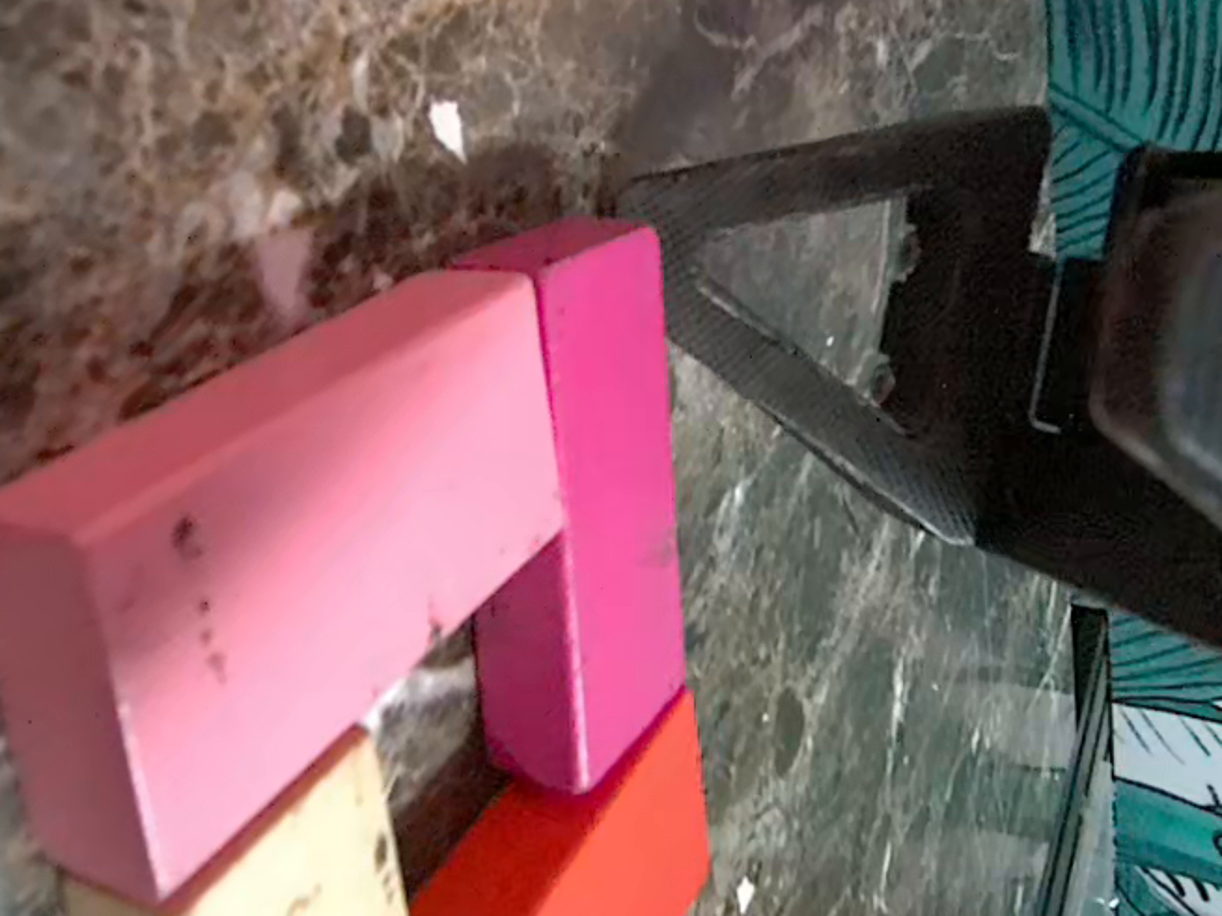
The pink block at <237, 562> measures 3 cm across.
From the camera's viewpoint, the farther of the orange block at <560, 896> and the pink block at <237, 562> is the orange block.
